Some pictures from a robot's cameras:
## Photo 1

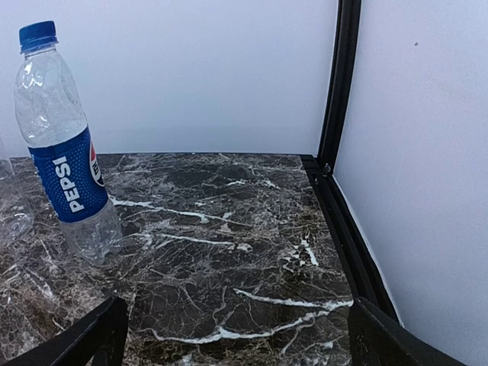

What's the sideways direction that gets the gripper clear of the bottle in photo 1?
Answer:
right
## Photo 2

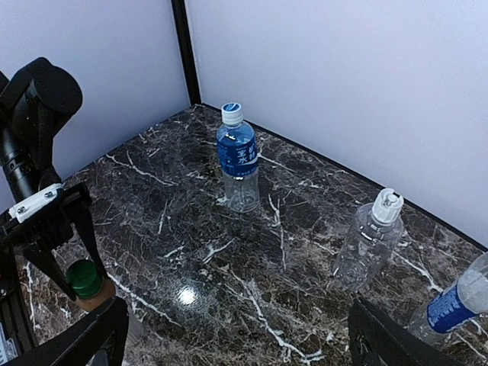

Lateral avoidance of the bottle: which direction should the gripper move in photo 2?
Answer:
left
